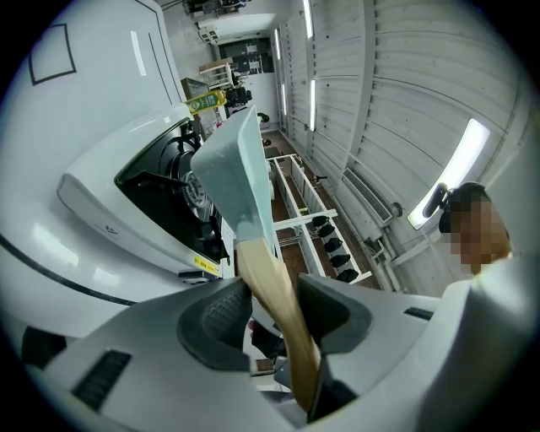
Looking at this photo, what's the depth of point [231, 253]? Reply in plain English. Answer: Roughly 32 centimetres.
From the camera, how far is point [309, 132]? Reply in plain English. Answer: Looks like 347 centimetres.
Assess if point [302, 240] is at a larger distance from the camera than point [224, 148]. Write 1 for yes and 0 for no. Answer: 1
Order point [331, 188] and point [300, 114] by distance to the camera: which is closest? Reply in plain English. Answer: Point [331, 188].
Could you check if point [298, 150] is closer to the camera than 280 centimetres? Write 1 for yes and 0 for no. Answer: 0
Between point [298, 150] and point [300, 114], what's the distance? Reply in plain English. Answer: roughly 132 centimetres
